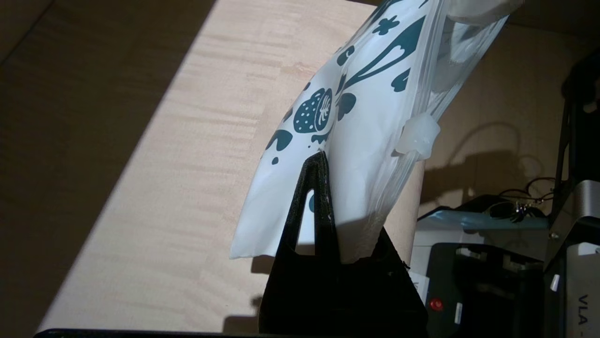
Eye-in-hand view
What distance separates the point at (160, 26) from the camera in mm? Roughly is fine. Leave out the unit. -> 266
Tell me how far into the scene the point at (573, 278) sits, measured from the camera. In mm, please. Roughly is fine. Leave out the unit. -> 367
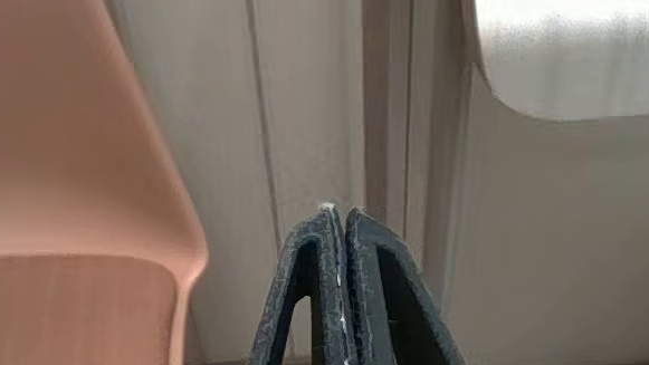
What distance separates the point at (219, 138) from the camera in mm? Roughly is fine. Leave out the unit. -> 809
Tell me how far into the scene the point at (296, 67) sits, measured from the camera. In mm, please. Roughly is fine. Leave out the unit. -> 747
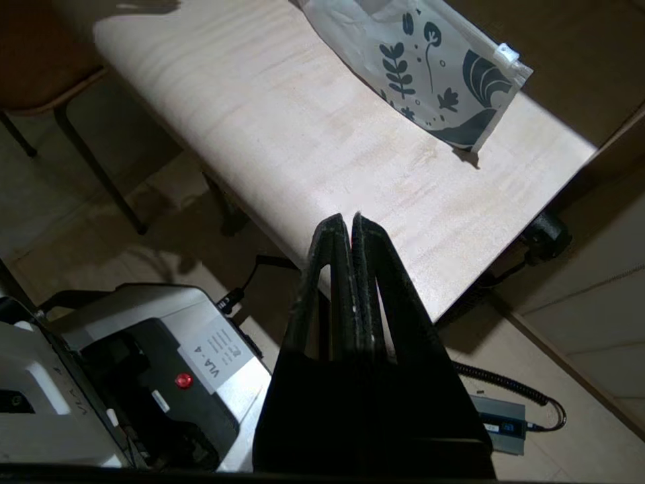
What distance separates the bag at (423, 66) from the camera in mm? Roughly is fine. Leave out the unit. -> 285
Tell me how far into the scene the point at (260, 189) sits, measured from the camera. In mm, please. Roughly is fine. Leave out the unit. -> 322
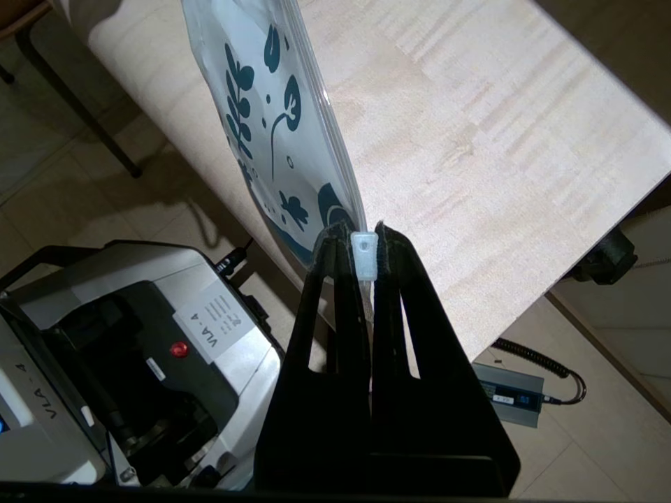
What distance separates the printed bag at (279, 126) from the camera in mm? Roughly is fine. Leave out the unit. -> 143
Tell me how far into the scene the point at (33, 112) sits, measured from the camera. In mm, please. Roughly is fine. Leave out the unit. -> 1111
